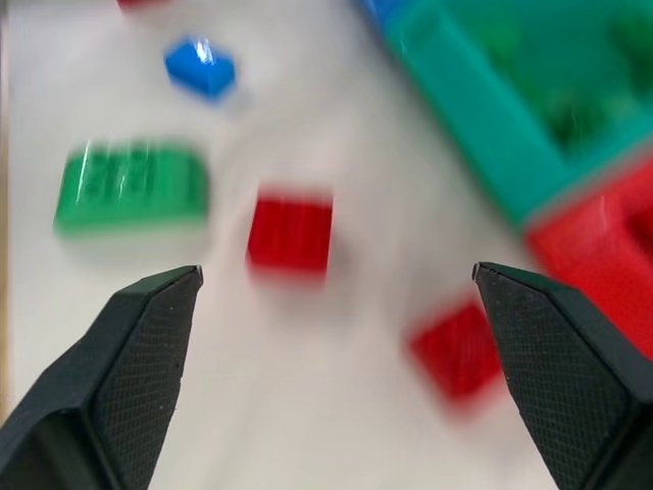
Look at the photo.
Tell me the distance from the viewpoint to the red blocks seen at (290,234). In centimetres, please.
16.2 centimetres.
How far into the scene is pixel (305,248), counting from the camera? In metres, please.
0.160 metres.
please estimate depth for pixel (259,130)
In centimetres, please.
21.1 centimetres.
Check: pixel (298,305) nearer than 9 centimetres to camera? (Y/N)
N.
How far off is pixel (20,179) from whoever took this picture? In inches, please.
7.5 inches.
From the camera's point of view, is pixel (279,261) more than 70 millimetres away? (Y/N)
Y.
